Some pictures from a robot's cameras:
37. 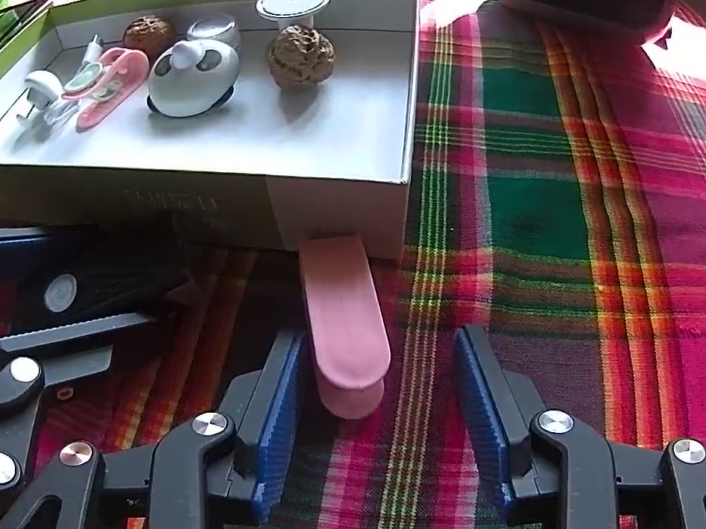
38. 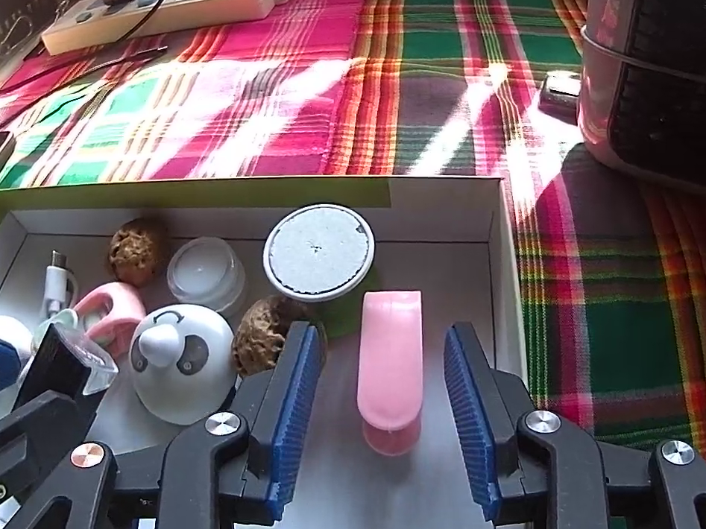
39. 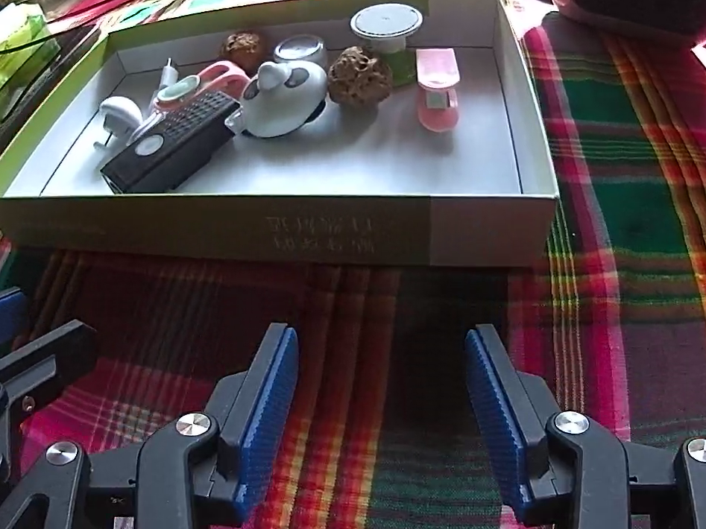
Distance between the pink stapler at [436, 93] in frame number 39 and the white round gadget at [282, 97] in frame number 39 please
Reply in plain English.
About 6.7 cm.
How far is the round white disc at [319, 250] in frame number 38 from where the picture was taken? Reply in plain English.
The depth is 13.5 cm.
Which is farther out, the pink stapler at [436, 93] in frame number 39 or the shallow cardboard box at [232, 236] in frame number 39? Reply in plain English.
The pink stapler.
